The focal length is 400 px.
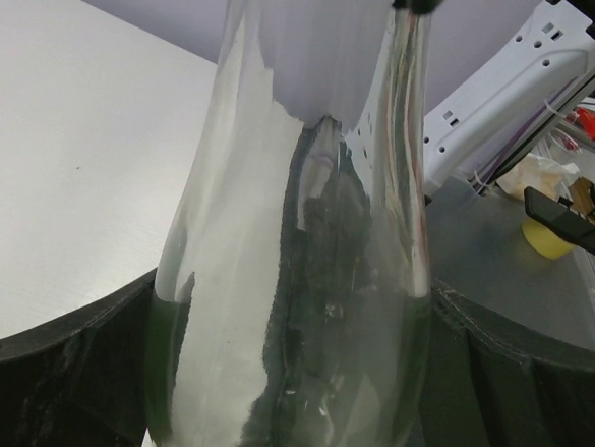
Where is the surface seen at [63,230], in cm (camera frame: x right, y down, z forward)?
(-22.7, 0.7, 38.9)

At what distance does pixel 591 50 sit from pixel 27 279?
51.6 centimetres

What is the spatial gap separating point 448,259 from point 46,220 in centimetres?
50.9

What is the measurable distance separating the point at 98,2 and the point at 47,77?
0.225 meters

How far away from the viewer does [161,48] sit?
62.9cm

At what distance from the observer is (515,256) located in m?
0.658

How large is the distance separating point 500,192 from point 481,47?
0.288m

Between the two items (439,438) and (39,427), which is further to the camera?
(439,438)

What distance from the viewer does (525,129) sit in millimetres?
656

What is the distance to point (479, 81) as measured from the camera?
36.5 cm

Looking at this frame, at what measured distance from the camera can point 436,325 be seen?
0.105 m

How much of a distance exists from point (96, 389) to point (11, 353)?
2.3 centimetres

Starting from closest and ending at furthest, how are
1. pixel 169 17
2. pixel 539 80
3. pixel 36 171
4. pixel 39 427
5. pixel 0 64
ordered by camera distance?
pixel 39 427 → pixel 539 80 → pixel 36 171 → pixel 0 64 → pixel 169 17

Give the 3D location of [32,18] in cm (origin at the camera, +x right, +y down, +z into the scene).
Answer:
(-36.5, -28.1, 55.6)

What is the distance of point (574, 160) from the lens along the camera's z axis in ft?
3.177

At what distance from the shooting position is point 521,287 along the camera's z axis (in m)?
0.611

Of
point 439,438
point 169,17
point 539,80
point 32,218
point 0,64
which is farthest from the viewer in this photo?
point 169,17

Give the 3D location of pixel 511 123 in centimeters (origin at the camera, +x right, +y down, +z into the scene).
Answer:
(36.7, -17.1, 67.2)

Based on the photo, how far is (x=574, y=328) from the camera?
60.0cm

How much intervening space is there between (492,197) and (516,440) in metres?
0.764

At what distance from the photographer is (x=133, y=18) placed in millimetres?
653

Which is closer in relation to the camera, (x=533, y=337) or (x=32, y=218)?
(x=533, y=337)

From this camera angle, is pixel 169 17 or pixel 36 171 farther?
pixel 169 17
